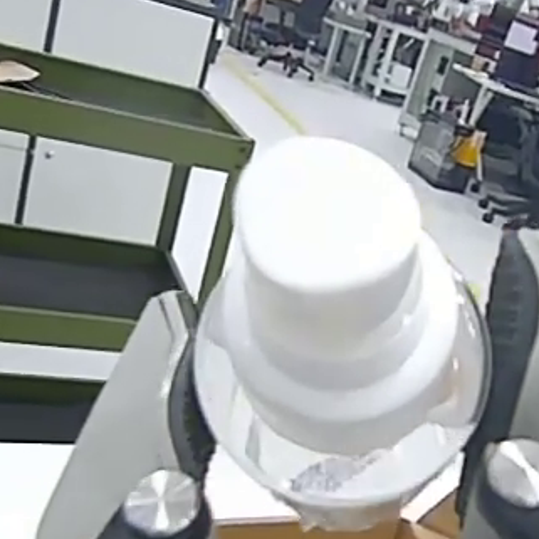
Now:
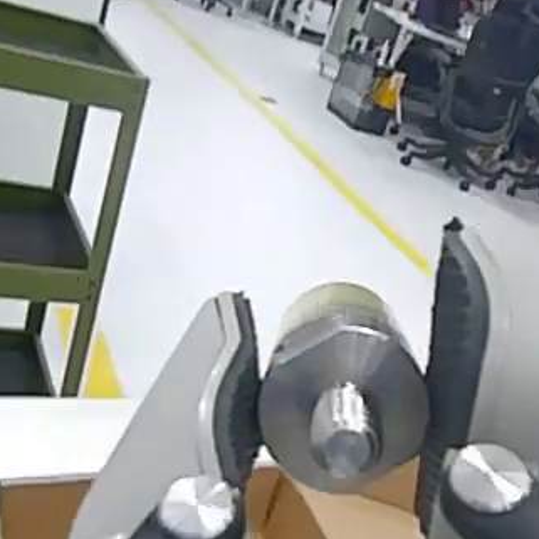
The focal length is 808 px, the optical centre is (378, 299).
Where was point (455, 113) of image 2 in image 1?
[537, 169]
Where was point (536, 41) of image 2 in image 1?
out of view
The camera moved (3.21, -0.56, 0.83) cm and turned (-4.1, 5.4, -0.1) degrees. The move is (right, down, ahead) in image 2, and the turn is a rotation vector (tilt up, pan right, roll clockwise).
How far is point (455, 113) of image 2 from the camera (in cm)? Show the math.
In image 1: (537, 169)
Lens distortion: small
Without the rotation = (537, 169) rotated by (4.1, -5.4, 0.1) degrees = (461, 111)
Shift in x = 461 − 455 = 6 px, too small to triangulate
Estimated depth ≈ 426.7 cm
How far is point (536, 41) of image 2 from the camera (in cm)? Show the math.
In image 1: out of view, so can't triangulate
Estimated depth ≈ 403.8 cm
